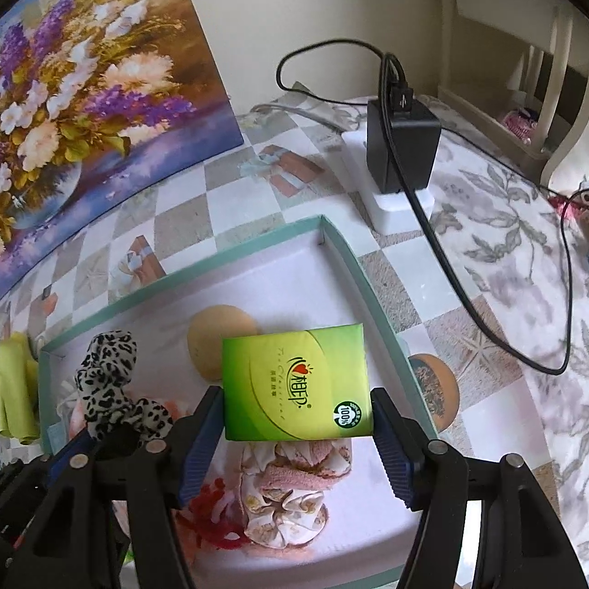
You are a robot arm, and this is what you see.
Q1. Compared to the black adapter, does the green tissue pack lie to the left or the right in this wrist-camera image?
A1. Left.

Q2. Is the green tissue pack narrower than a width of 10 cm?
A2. Yes.

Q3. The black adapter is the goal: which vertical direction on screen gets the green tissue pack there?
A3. Up.

